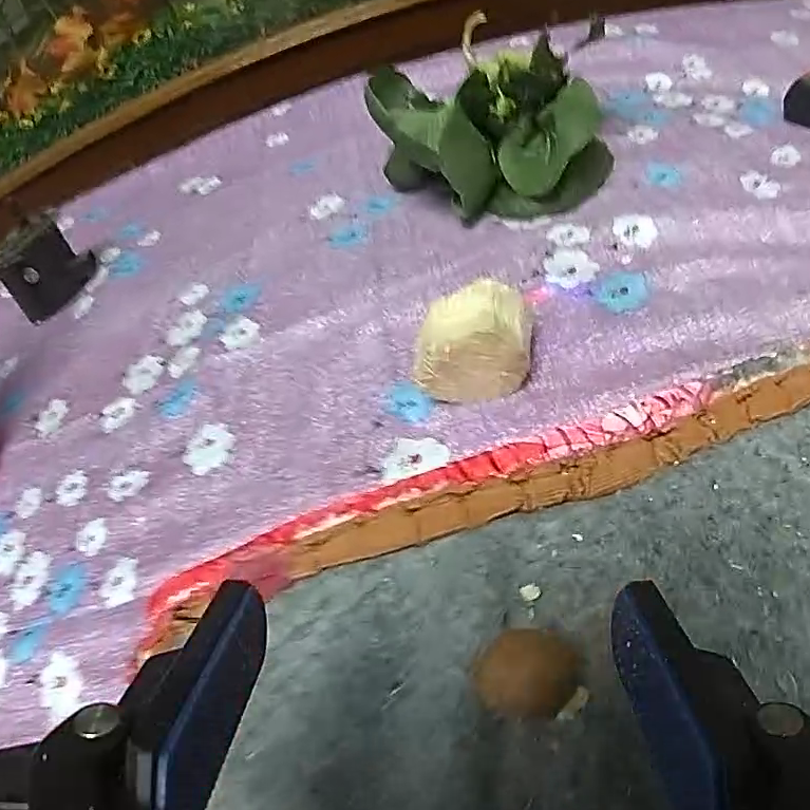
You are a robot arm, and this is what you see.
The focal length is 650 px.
With equal real widths, which would appear wider in the image: the small round brown fruit near (524, 688) or the pale cut chunk? -> the small round brown fruit
With view-space z negative in front of the camera, would the pale cut chunk or the small round brown fruit near (524, 688) have a z of smaller magnitude? Answer the pale cut chunk or the small round brown fruit near (524, 688). -> the small round brown fruit
